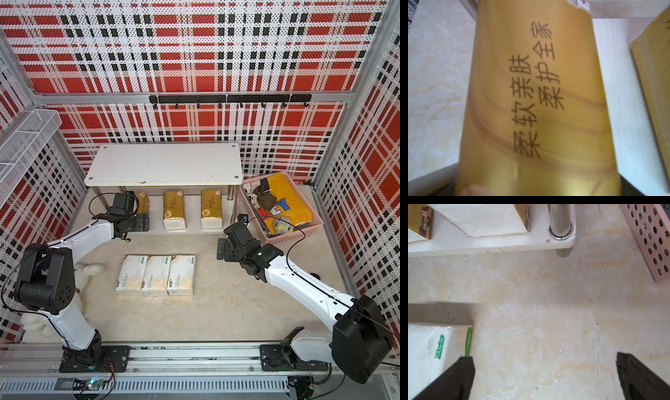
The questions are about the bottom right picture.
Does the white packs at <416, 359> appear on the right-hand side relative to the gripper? no
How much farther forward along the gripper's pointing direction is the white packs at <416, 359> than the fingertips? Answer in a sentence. The forward distance from the fingertips along the gripper's axis to the white packs at <416, 359> is 0.072 m.
